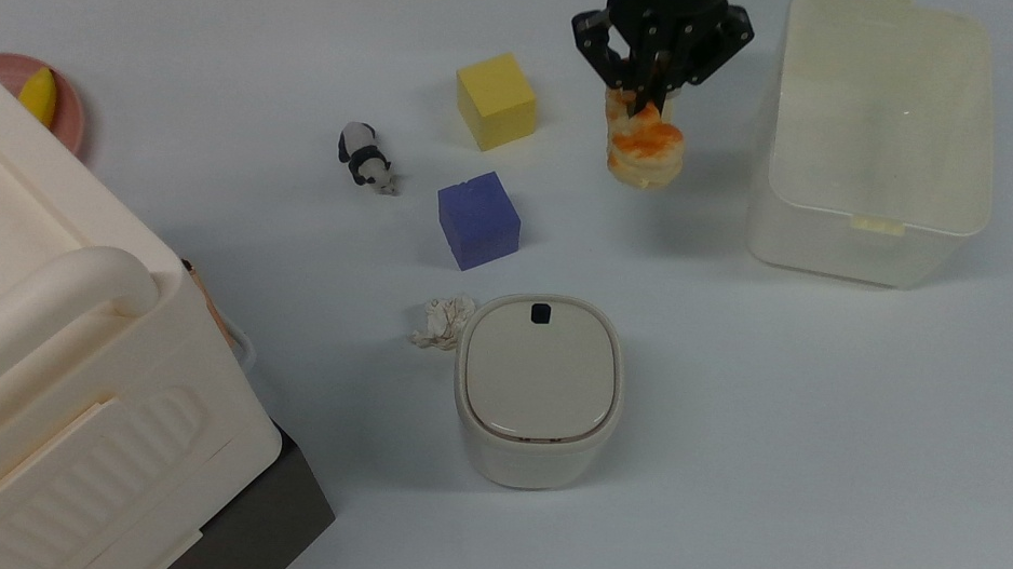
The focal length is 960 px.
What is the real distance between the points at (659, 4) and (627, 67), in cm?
8.9
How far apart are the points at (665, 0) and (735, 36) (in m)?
0.09
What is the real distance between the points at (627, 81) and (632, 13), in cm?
6.6
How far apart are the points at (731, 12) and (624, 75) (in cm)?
8.7
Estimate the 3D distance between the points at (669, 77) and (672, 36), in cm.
3.7
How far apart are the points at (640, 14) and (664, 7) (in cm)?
3.6
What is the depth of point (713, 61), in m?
0.70
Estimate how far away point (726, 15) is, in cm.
68.2
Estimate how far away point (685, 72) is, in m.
0.72
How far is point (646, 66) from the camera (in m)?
0.70
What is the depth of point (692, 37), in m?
0.68
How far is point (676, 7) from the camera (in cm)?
63.1
